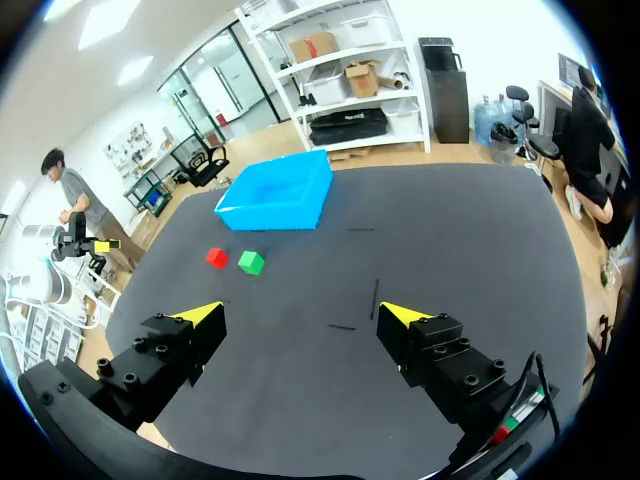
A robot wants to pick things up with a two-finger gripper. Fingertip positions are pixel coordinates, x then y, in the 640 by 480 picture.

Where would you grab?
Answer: [[210, 270], [228, 249]]

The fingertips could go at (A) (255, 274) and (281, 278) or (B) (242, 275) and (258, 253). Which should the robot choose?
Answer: B

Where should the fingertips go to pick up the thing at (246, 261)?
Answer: [[241, 280], [262, 250]]

